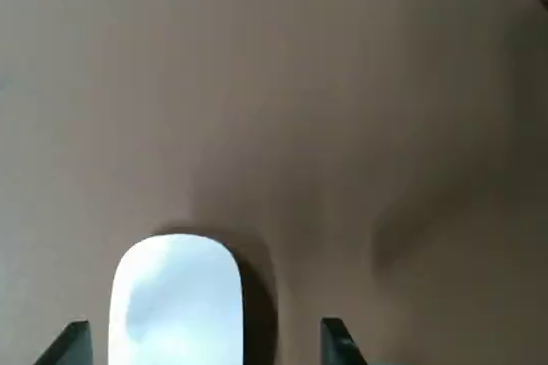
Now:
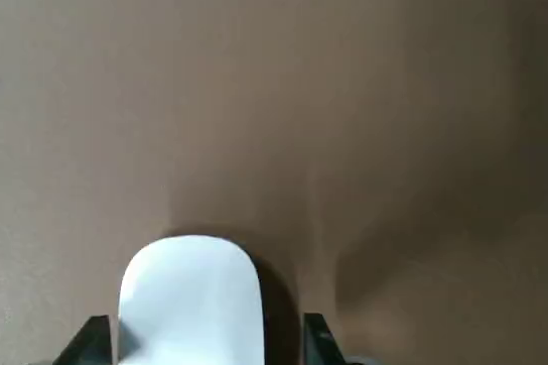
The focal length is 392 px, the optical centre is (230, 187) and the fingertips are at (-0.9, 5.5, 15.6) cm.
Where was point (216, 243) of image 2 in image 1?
[203, 241]
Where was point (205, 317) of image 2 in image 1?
[189, 310]
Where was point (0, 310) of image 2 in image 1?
out of view
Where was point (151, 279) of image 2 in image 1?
[141, 275]
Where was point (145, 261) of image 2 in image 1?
[136, 258]
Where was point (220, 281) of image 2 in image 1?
[204, 277]
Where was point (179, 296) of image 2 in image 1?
[167, 291]
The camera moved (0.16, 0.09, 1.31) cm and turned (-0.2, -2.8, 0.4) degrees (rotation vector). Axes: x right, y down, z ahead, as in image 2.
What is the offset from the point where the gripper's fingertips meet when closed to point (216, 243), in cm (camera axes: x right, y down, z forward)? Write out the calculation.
Match in image 1: (203, 241)
Lens distortion: small
With the camera's turn undone = (203, 241) rotated by (0.2, 2.8, -0.4) degrees = (223, 240)
Shift in x = 223 - 216 = 7 px, too small to triangulate
Depth ≈ 15.5 cm
Right of the camera = (x - centre x) × depth / focal length = (216 - 230) × 15.5 / 392 = -0.6 cm
Down from the camera = (y - centre y) × depth / focal length = (243 - 187) × 15.5 / 392 = 2.2 cm
Offset = (right, down, depth) - fingertips = (-0.6, 2.2, 15.5) - (-0.9, 5.5, 15.6) = (0.3, -3.3, -0.1) cm
Is that point where the fingertips would close? no
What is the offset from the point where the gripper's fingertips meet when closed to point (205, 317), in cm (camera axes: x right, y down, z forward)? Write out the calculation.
Match in image 1: (189, 310)
Lens distortion: small
With the camera's turn undone = (189, 310) rotated by (0.2, 2.8, -0.4) degrees = (209, 308)
Shift in y = 308 - 317 = -9 px, too small to triangulate
Depth ≈ 14.9 cm
Right of the camera = (x - centre x) × depth / focal length = (205 - 230) × 14.9 / 392 = -1.0 cm
Down from the camera = (y - centre y) × depth / focal length = (317 - 187) × 14.9 / 392 = 4.9 cm
Offset = (right, down, depth) - fingertips = (-1.0, 4.9, 14.9) - (-0.9, 5.5, 15.6) = (-0.1, -0.6, -0.7) cm
Is that point where the fingertips would close? yes
